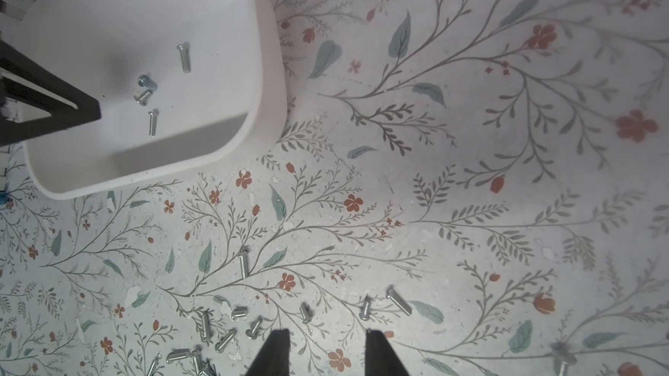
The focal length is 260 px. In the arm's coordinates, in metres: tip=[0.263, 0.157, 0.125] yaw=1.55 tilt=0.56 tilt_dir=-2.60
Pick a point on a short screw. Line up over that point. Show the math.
Short screw: at (368, 301)
Where the gripper would land: (372, 269)
Error right in the picture ≈ -0.003 m
Error up in the picture ≈ -0.023 m
Picture right, in the arm's axes = (cos(yaw), sin(yaw)) = (cos(1.55), sin(1.55)) = (0.021, 1.000)
Picture up, in the arm's axes = (-sin(yaw), cos(yaw)) = (-1.000, 0.021)
Move = error right · picture right + error up · picture up = -0.003 · (0.021, 1.000) + (-0.023) · (-1.000, 0.021) = (0.023, -0.003) m
Target = tip + move = (0.263, 0.157) + (0.023, -0.003) = (0.286, 0.154) m
Distance to move = √(0.023² + (-0.003)²) = 0.023 m
Already lined up (within 0.02 m)? 0.023 ≥ 0.02, so no
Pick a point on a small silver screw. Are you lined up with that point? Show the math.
Small silver screw: at (183, 48)
Where the gripper would land: (372, 269)
Error right in the picture ≈ -0.180 m
Error up in the picture ≈ 0.186 m
Picture right, in the arm's axes = (cos(yaw), sin(yaw)) = (cos(1.55), sin(1.55)) = (0.021, 1.000)
Picture up, in the arm's axes = (-sin(yaw), cos(yaw)) = (-1.000, 0.021)
Move = error right · picture right + error up · picture up = -0.180 · (0.021, 1.000) + 0.186 · (-1.000, 0.021) = (-0.190, -0.176) m
Target = tip + move = (0.263, 0.157) + (-0.190, -0.176) = (0.073, -0.019) m
Distance to move = √((-0.190)² + (-0.176)²) = 0.259 m
Lined up (within 0.02 m)? 0.259 ≥ 0.02, so no
